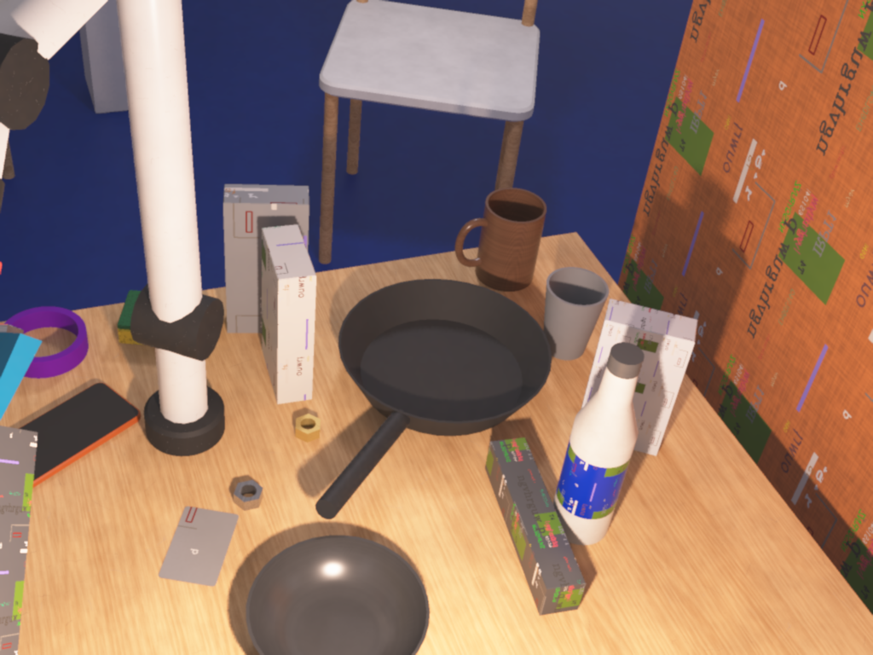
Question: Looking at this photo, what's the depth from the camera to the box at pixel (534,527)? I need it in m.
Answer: About 1.049 meters.

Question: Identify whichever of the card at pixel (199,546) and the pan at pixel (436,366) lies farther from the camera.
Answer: The pan.

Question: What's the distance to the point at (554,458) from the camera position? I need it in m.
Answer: About 1.177 meters.

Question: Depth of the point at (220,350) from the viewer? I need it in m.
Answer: About 1.251 meters.

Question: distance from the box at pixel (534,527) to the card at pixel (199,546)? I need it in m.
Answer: About 0.319 meters.

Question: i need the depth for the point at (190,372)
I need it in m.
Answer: About 1.073 meters.

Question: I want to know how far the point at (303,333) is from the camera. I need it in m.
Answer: About 1.139 meters.

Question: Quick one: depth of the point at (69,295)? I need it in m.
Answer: About 2.333 meters.

